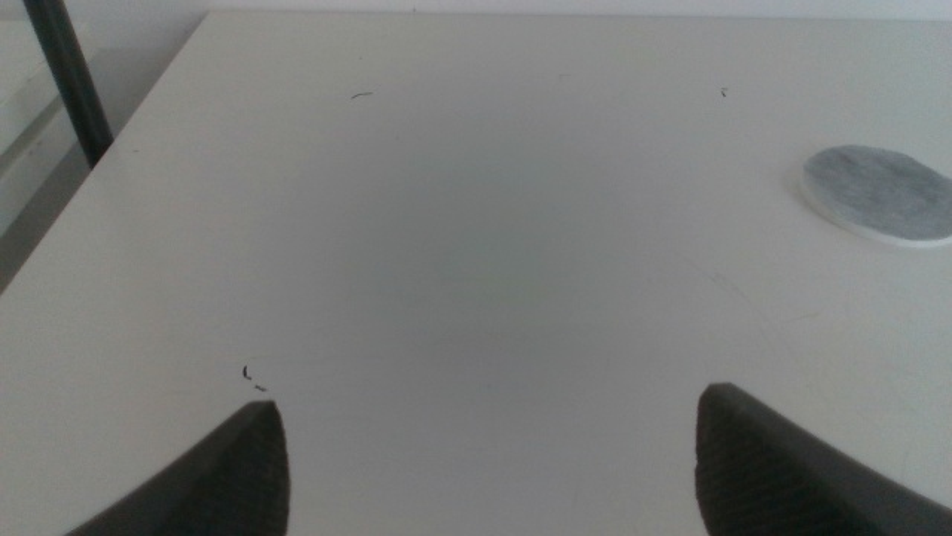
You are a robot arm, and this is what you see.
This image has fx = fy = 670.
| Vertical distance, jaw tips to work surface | 107 millimeters. |
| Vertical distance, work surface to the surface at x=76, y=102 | 30 millimeters. |
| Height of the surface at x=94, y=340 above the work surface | 0 millimeters. |
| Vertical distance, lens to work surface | 208 millimeters. |
